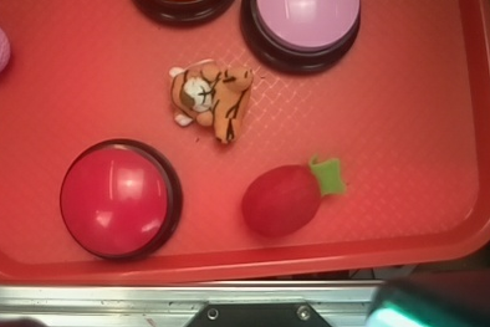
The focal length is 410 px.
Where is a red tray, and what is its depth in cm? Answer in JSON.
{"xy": [465, 77], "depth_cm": 31.0}
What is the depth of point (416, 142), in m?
0.31
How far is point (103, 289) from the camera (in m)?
0.29
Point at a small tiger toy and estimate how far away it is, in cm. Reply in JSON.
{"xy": [210, 100], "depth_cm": 27.5}
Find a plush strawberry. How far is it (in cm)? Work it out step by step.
Location: (284, 199)
Edges: (243, 217), (339, 176)
Size in the image = √((339 − 243)² + (217 − 176)²) = 104 px
Actual size ≈ 7.1 cm
Distance = focal length × actual size ÷ size in the image = 410 × 7.1 ÷ 104 = 28.0 cm
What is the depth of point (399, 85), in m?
0.31
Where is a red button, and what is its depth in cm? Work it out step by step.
Location: (120, 199)
Edges: (60, 200), (182, 200)
Size in the image = 182 − 60 = 122 px
Actual size ≈ 8.2 cm
Distance = focal length × actual size ÷ size in the image = 410 × 8.2 ÷ 122 = 27.6 cm
